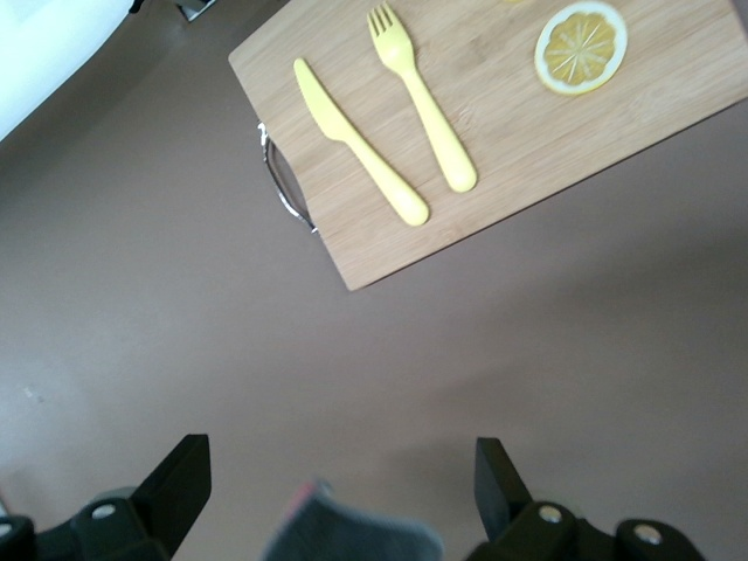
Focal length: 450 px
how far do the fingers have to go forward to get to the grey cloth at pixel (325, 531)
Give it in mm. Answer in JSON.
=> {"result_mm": 92}
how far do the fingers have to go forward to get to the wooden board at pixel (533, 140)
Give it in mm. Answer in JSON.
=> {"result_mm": 191}
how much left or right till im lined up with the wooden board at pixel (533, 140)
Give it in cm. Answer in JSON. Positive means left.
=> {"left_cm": -13}
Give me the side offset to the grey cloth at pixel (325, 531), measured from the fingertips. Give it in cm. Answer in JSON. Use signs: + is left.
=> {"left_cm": 2}
